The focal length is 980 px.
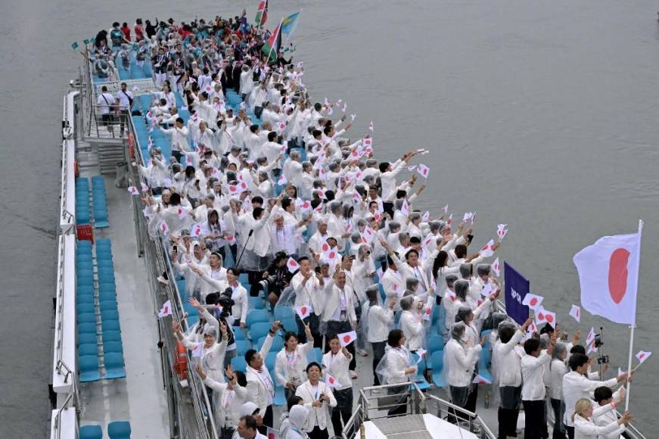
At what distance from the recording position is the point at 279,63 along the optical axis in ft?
84.3

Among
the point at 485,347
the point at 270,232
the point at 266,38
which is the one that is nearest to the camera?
the point at 485,347

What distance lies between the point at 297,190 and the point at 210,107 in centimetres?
450

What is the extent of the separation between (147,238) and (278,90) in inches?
262

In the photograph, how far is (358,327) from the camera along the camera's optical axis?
12.6 metres

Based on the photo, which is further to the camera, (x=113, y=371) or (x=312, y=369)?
(x=113, y=371)

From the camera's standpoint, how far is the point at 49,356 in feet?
58.0

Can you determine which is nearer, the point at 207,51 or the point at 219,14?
the point at 207,51

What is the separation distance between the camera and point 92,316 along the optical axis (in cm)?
1469

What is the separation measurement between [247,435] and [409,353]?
2.56 meters

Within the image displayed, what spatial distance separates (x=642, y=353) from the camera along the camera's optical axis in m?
8.91

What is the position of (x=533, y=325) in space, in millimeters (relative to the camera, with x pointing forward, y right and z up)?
(10648, 2221, -1148)

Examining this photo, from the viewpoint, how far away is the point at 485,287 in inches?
464

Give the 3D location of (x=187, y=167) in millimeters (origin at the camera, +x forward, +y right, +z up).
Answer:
(15664, -2275, 829)

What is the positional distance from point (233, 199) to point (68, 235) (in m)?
4.24

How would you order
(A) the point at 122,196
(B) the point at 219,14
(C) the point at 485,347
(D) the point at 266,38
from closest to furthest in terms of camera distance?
(C) the point at 485,347
(A) the point at 122,196
(D) the point at 266,38
(B) the point at 219,14

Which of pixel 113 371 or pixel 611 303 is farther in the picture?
pixel 113 371

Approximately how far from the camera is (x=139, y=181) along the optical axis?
18.8m

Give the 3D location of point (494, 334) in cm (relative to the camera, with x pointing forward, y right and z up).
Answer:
(1123, 189, -132)

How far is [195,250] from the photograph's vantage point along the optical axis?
1240 cm

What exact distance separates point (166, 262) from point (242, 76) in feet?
35.5

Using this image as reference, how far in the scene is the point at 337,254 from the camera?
12586 mm

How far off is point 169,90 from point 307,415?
13.8 metres
